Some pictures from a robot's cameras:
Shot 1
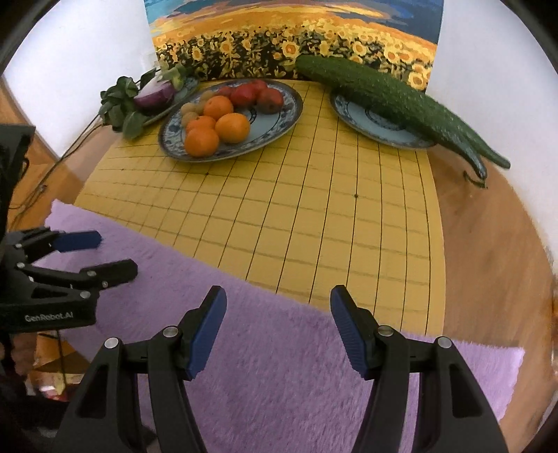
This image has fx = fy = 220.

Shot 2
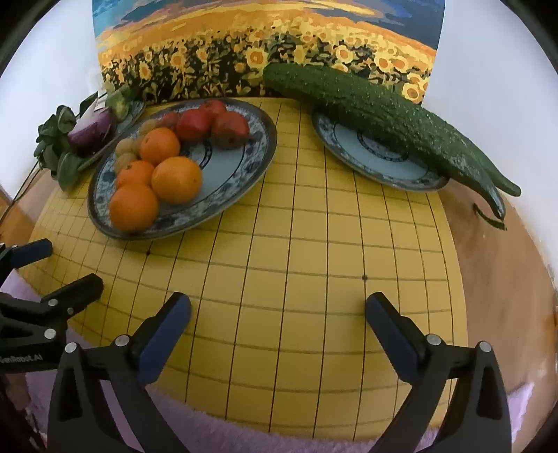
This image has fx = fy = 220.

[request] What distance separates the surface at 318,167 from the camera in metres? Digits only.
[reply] 0.165
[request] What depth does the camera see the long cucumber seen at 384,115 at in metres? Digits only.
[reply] 0.140
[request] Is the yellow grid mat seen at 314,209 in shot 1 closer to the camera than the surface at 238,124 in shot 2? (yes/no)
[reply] No
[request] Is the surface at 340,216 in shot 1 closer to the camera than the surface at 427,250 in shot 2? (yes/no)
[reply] No
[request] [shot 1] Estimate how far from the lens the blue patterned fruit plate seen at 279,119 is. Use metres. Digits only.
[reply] 0.218
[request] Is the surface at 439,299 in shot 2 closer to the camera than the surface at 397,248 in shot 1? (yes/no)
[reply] Yes
